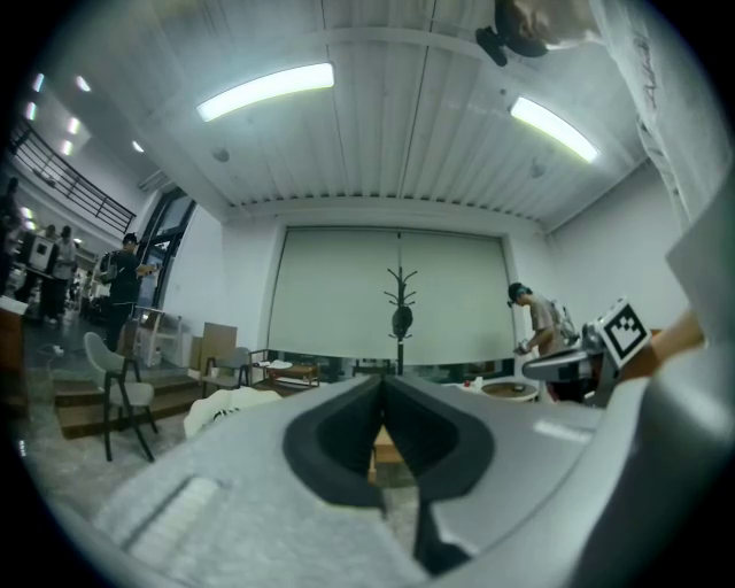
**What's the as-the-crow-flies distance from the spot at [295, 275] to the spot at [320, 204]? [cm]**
100.9 cm

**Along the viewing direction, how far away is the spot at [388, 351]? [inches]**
79.1 in

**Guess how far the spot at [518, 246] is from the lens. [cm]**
216.5 cm

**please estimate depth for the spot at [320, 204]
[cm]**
214.6 cm

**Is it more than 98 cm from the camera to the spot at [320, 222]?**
yes

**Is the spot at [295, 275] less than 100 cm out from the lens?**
no

